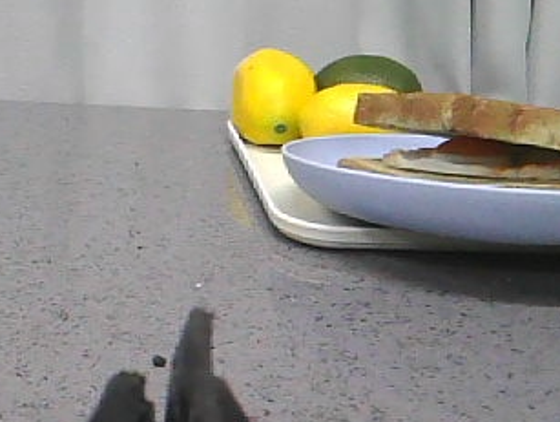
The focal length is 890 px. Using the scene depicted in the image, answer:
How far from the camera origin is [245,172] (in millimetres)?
607

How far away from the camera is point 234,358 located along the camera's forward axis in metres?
0.35

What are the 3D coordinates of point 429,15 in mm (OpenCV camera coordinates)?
(125, -165, 788)

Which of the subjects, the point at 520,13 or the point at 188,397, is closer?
the point at 188,397

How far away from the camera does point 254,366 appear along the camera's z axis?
0.34m

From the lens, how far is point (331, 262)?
46.2 cm

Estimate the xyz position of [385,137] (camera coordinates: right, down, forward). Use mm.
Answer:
(66, -46, 576)

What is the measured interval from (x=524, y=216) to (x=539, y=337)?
0.174 feet

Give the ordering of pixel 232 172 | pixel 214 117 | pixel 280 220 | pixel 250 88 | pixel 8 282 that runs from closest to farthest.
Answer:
pixel 8 282 < pixel 280 220 < pixel 232 172 < pixel 250 88 < pixel 214 117

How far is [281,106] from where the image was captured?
64.1 centimetres

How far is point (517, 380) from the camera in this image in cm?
35.8

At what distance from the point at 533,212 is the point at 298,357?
130 mm

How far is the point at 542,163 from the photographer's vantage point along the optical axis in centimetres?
47.7

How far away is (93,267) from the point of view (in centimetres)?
42.5

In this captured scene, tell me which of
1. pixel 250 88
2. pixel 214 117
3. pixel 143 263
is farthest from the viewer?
pixel 214 117

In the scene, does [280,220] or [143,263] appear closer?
[143,263]

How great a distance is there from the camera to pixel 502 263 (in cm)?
48.3

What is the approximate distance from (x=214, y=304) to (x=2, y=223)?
14.6cm

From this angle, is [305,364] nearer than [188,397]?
No

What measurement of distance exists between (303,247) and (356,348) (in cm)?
11.7

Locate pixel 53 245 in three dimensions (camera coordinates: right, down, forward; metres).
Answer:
(-0.115, 0.018, 0.447)

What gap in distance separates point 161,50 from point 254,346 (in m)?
0.46
